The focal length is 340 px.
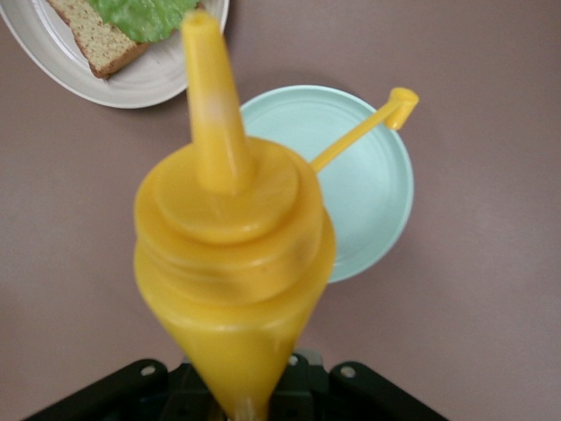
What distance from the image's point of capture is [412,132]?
31.5cm

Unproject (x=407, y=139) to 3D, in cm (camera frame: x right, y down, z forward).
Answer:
(11.7, -6.8, 31.8)

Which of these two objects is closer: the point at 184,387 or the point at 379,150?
the point at 184,387

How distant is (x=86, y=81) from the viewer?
0.999ft

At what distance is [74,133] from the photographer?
343 mm

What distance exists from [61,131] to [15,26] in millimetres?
94

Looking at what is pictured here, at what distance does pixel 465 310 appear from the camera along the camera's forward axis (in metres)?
0.387

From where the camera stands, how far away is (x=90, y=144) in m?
0.346

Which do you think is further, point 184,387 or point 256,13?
point 256,13

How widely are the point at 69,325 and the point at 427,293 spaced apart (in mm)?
458

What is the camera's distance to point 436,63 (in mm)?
291

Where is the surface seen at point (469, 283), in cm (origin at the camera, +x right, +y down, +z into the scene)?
(20.7, 7.9, 37.3)

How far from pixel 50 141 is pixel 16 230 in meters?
0.129

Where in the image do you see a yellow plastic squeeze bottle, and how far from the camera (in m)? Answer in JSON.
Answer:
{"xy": [232, 254], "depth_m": 0.071}

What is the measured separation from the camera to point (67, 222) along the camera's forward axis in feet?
1.267

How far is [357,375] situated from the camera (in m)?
0.106

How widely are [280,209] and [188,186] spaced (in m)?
0.021

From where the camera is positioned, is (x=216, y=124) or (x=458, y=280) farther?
(x=458, y=280)
